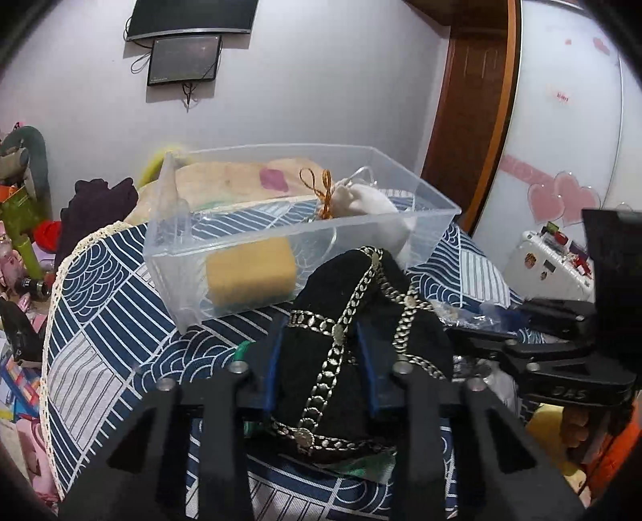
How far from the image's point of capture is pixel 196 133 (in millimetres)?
1181

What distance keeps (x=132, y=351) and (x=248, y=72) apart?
5.072 feet

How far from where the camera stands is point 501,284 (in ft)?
0.795

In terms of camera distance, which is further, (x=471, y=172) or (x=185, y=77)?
(x=471, y=172)

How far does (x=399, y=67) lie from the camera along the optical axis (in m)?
1.469

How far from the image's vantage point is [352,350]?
0.098 m

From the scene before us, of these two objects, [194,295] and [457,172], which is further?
[457,172]

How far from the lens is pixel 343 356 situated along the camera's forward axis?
9.5 cm

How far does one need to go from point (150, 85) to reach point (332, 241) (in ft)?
4.796

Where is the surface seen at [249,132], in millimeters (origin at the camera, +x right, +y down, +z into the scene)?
(-450, -789, 1347)

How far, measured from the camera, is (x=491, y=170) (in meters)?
1.025

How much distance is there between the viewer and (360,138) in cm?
174.0

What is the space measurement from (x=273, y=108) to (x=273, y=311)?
1529 mm

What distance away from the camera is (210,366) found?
0.453 ft

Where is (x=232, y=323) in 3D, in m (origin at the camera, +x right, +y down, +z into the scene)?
(-0.064, 0.046, 0.165)

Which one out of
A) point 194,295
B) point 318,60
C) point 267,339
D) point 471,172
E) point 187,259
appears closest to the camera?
point 267,339

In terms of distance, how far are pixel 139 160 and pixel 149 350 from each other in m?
1.488

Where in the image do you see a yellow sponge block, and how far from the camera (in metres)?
[251, 271], 0.146 metres

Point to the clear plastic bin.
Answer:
(425, 192)
